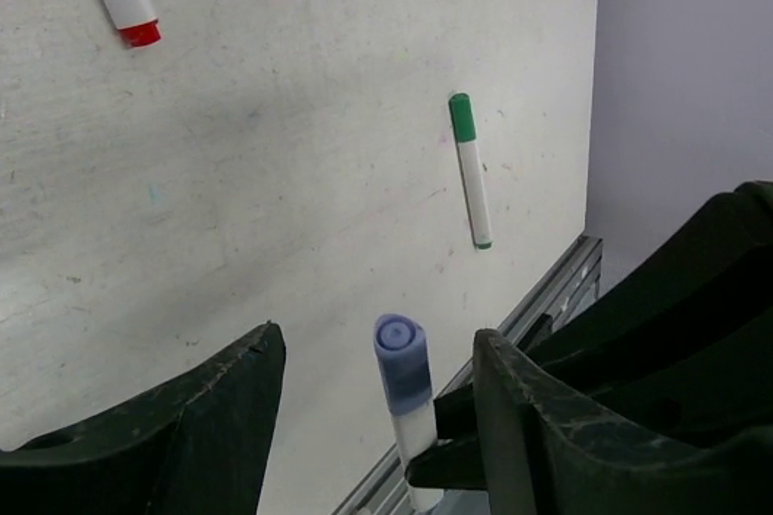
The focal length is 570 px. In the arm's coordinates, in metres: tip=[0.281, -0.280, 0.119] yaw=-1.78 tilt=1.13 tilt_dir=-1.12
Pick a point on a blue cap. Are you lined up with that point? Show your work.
Blue cap: pixel (398, 336)
Going straight down, the gripper lands at: (375, 339)
Offset right in the picture ≈ -0.005 m, ignoring height (the point only appears right of the landing spot because of the viewpoint)
Offset up in the picture ≈ 0.005 m
Picture right, in the arm's axes = (cos(yaw), sin(yaw)) = (cos(-1.78), sin(-1.78)) = (-0.208, -0.978)
Picture up, in the arm's axes = (-sin(yaw), cos(yaw)) = (0.978, -0.208)
Move = offset right * picture right + offset up * picture up = -0.005 * (-0.208, -0.978) + 0.005 * (0.978, -0.208) = (0.006, 0.004) m
Goal = tip + move = (0.281, -0.280) + (0.006, 0.004) = (0.287, -0.276) m
Distance to move = sqrt(0.006^2 + 0.004^2) = 0.007 m
Lined up (within 0.02 m)? 0.007 < 0.02, so yes
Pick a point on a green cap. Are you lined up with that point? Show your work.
Green cap: pixel (460, 105)
Going straight down, the gripper lands at: (375, 339)
Offset right in the picture ≈ 0.235 m
Offset up in the picture ≈ 0.057 m
Picture right, in the arm's axes = (cos(yaw), sin(yaw)) = (cos(-1.78), sin(-1.78)) = (-0.208, -0.978)
Picture up, in the arm's axes = (-sin(yaw), cos(yaw)) = (0.978, -0.208)
Move = offset right * picture right + offset up * picture up = 0.235 * (-0.208, -0.978) + 0.057 * (0.978, -0.208) = (0.007, -0.242) m
Goal = tip + move = (0.281, -0.280) + (0.007, -0.242) = (0.288, -0.522) m
Distance to move = sqrt(0.007^2 + (-0.242)^2) = 0.242 m
Lined up (within 0.02 m)? 0.242 >= 0.02, so no
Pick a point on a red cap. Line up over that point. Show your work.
Red cap: pixel (142, 35)
Going straight down, the gripper lands at: (375, 339)
Offset right in the picture ≈ 0.009 m, ignoring height (the point only appears left of the landing spot because of the viewpoint)
Offset up in the picture ≈ 0.081 m
Picture right, in the arm's axes = (cos(yaw), sin(yaw)) = (cos(-1.78), sin(-1.78)) = (-0.208, -0.978)
Picture up, in the arm's axes = (-sin(yaw), cos(yaw)) = (0.978, -0.208)
Move = offset right * picture right + offset up * picture up = 0.009 * (-0.208, -0.978) + 0.081 * (0.978, -0.208) = (0.077, -0.026) m
Goal = tip + move = (0.281, -0.280) + (0.077, -0.026) = (0.358, -0.306) m
Distance to move = sqrt(0.077^2 + (-0.026)^2) = 0.081 m
Lined up to begin with (within 0.02 m)? 0.081 >= 0.02, so no
